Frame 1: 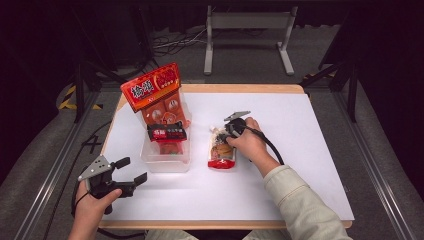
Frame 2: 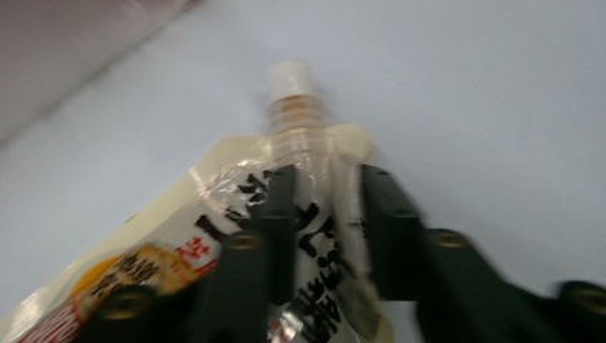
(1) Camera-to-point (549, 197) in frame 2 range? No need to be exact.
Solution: 11 cm
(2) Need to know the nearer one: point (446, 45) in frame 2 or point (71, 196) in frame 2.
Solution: point (71, 196) in frame 2
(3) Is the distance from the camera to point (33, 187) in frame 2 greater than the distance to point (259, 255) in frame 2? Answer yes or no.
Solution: yes
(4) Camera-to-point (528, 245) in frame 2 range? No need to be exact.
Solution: 11 cm
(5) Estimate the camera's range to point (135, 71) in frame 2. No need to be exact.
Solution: 14 cm
